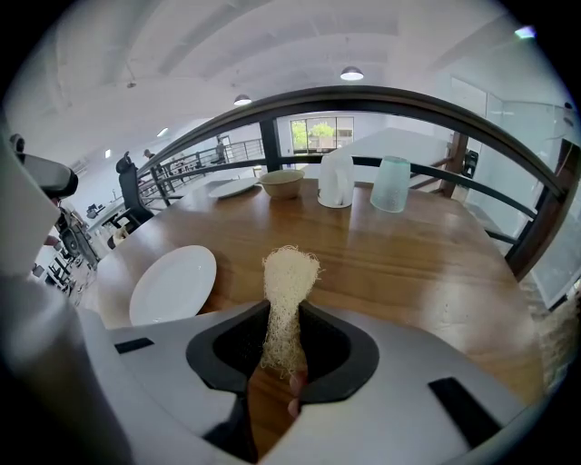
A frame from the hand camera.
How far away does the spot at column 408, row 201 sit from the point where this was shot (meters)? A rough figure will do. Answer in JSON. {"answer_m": 0.27}
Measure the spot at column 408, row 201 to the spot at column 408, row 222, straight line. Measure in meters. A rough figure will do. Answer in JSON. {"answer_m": 0.10}
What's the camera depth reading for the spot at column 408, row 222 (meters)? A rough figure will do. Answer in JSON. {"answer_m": 0.21}
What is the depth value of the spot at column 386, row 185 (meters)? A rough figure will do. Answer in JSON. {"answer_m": 0.23}
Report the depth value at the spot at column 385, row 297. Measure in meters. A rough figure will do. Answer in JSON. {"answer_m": 0.12}
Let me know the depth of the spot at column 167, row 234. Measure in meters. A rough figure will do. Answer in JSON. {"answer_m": 0.27}
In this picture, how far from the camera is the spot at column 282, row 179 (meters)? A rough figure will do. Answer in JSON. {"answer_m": 0.36}
